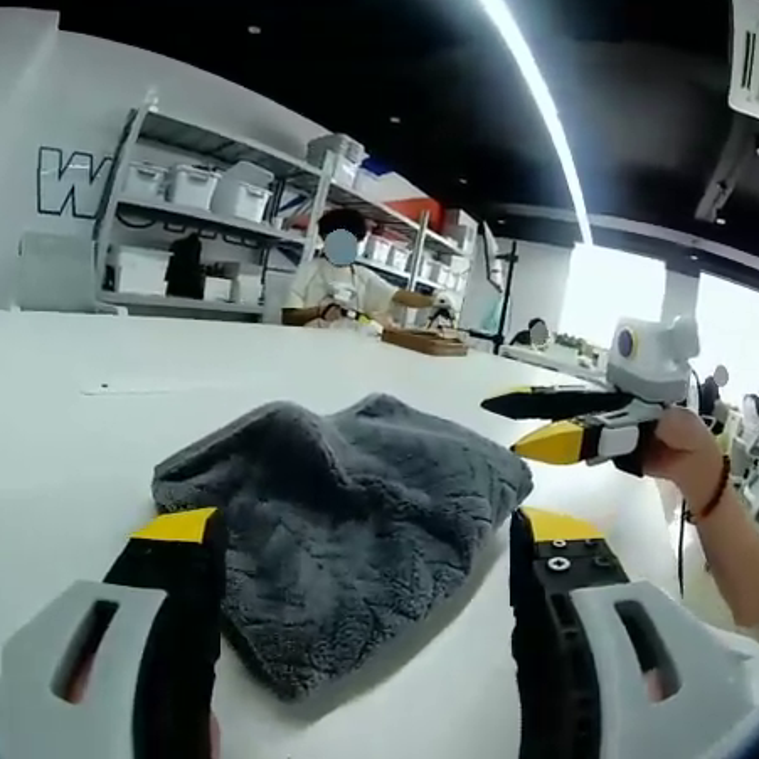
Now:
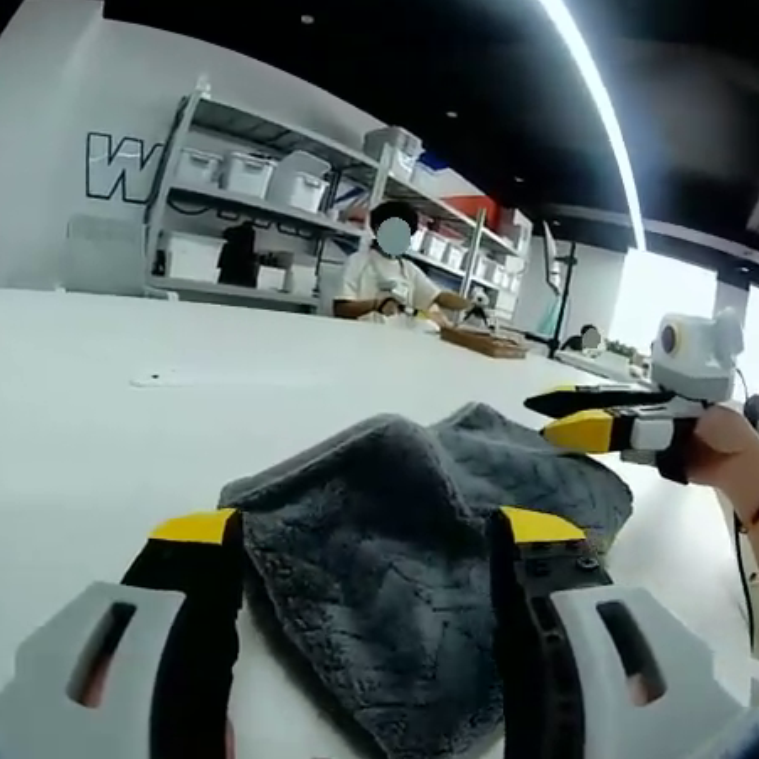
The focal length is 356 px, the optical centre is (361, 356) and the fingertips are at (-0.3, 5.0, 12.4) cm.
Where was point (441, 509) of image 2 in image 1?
[322, 476]
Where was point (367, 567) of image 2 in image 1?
[260, 522]
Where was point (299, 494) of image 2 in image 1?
[208, 466]
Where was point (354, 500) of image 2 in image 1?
[252, 471]
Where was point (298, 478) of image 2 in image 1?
[207, 454]
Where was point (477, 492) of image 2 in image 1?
[364, 466]
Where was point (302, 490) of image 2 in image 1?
[210, 463]
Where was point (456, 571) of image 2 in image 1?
[339, 528]
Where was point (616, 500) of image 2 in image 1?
[505, 474]
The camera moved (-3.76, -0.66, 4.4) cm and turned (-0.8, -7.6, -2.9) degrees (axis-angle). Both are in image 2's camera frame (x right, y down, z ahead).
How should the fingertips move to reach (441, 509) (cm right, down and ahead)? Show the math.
Same point in image 1: (322, 476)
Lens distortion: too large to triangulate
Depth ≈ 16.0 cm
Right of the camera ≈ 3.9 cm
Down from the camera ≈ 7.5 cm
Offset = (right, down, depth) - fingertips = (3.9, 7.5, 16.0) - (-0.3, 5.0, 12.4) = (4.2, 2.5, 3.6) cm
Is that point where the fingertips would close? no
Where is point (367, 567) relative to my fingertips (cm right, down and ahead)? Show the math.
Same point in image 1: (260, 522)
Lens distortion: too large to triangulate
Depth ≈ 13.3 cm
Right of the camera ≈ 0.3 cm
Down from the camera ≈ 9.0 cm
Offset = (right, down, depth) - fingertips = (0.3, 9.0, 13.3) - (-0.3, 5.0, 12.4) = (0.6, 4.0, 0.9) cm
Is that point where the fingertips would close? no
